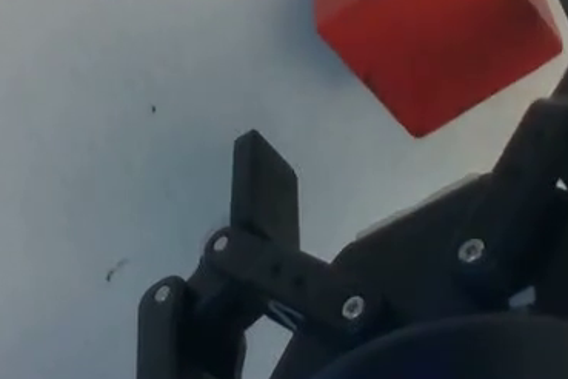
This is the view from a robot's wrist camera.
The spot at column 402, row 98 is 2 inches above the table.
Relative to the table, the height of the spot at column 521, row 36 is 2 inches.
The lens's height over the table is 10 inches.
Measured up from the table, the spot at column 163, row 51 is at 0 inches.
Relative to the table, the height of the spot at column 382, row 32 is 2 inches.
